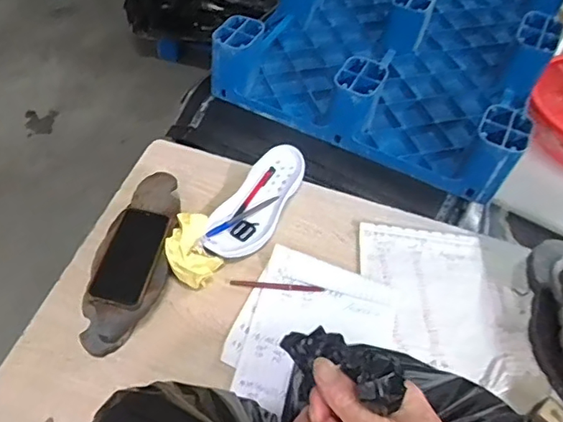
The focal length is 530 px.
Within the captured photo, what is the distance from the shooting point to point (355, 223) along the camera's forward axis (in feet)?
3.025

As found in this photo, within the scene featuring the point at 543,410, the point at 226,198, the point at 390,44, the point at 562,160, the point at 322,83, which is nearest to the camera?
the point at 543,410

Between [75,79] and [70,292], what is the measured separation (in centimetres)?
169.0

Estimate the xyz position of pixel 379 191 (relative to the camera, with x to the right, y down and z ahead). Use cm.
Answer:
(18.3, -3.8, 105.5)

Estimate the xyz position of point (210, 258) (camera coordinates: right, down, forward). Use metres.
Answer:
(-0.109, 0.072, 0.805)

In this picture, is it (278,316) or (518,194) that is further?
(518,194)

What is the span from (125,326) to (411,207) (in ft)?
1.941

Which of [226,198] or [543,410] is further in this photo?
[226,198]

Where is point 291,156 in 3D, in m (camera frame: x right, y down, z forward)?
(0.016, -0.097, 0.949)

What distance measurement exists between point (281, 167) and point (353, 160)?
0.194 metres

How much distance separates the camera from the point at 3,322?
147.5cm

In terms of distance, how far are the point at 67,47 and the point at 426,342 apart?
6.948 feet

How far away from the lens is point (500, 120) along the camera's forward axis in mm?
981

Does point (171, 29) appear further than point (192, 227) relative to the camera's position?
Yes

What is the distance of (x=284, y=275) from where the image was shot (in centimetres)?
83.4

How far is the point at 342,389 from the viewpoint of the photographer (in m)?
0.373

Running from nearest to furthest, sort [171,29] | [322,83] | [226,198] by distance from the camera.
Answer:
1. [226,198]
2. [322,83]
3. [171,29]

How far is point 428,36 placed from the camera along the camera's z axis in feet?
4.348

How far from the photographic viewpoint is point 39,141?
1903mm

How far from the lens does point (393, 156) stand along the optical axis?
105.9 centimetres

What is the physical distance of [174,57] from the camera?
87.97 inches

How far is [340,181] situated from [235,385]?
0.479 metres

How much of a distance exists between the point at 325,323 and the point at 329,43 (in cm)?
73.7
